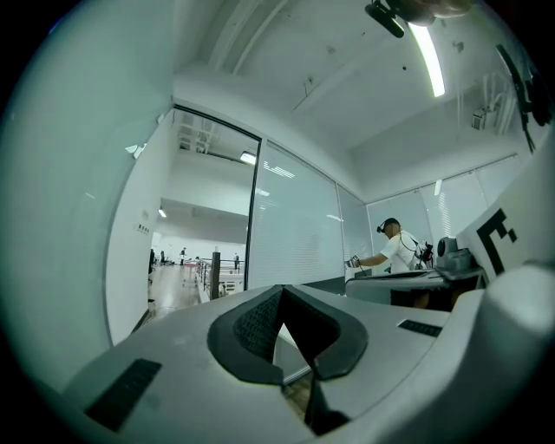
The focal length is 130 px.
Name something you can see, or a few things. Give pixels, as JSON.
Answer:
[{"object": "doorway", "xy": [204, 260]}]

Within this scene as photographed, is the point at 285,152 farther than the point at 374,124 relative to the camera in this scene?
No

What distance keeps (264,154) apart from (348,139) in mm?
2523

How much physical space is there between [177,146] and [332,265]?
330.5cm

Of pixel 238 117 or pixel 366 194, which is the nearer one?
pixel 238 117

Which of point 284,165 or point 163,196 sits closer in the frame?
point 284,165

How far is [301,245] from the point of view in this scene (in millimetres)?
1198

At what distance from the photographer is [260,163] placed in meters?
1.101

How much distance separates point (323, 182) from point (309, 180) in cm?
30.5

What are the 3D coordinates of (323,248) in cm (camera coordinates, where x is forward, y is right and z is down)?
(138.6, 48.2, 29.7)

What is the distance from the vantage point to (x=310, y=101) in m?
1.536

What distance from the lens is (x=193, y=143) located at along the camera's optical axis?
82.63 inches

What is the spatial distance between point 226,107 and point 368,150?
3014 mm

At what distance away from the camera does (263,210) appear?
102.9 cm

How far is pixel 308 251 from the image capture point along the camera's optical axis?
123.8 cm

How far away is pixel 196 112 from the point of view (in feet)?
2.671

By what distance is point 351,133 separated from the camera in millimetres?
2364

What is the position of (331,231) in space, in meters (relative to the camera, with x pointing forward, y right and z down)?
(1.532, 0.628, 0.128)
